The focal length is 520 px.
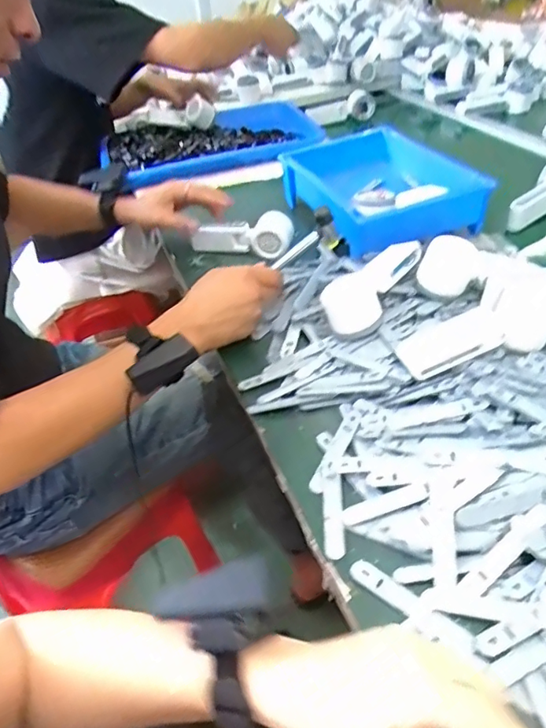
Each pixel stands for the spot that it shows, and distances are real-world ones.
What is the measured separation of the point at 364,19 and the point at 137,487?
1.671 metres

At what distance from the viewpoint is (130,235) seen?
1229 millimetres

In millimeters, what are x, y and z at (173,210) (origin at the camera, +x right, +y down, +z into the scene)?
(-157, -243, 820)

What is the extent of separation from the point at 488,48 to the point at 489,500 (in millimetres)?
1679

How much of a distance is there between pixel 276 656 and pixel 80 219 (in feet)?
2.615

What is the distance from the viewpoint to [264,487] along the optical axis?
91.7cm

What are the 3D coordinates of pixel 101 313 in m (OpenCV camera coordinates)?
(-0.466, -0.138, 1.416)

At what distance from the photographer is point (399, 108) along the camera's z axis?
5.125ft

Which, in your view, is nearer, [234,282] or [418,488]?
[418,488]

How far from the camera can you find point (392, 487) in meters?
0.439

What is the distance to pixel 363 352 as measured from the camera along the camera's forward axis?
1.871ft

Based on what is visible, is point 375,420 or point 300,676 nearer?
point 300,676

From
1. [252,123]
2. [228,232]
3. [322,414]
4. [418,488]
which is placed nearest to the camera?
[418,488]

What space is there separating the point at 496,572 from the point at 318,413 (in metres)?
0.216

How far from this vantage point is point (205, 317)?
1.918 ft

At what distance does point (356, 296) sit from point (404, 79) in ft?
4.158

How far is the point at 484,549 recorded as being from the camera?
39.5cm

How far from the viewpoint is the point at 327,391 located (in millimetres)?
548

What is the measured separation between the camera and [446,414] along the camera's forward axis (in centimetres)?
48.9

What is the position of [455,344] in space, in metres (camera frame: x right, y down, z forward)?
(0.183, -0.019, 0.522)

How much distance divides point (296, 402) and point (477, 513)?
0.210m

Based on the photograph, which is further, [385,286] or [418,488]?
[385,286]

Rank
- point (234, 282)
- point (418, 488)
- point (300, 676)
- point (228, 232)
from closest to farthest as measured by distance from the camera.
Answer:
point (300, 676)
point (418, 488)
point (234, 282)
point (228, 232)
